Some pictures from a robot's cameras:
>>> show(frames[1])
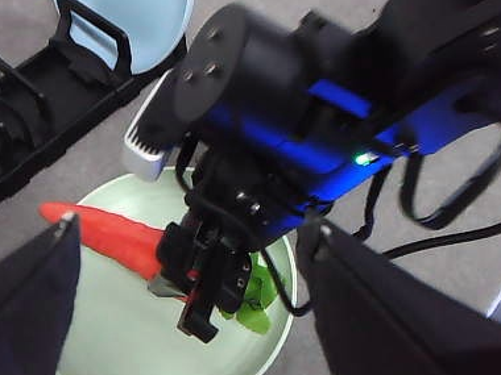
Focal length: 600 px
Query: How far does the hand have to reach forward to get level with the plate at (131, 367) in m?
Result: 0.223m
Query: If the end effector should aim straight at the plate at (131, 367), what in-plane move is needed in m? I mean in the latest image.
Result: Left: 0.043m and down: 0.250m
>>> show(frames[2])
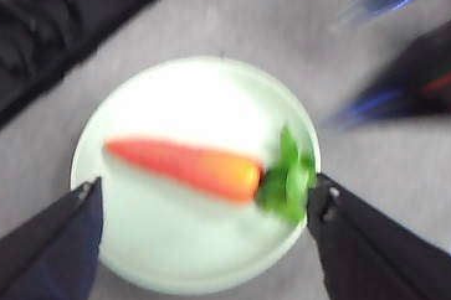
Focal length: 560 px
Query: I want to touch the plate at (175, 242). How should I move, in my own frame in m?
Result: Left: 0.025m, down: 0.199m and forward: 0.249m
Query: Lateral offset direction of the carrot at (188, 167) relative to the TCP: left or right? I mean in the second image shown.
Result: Left
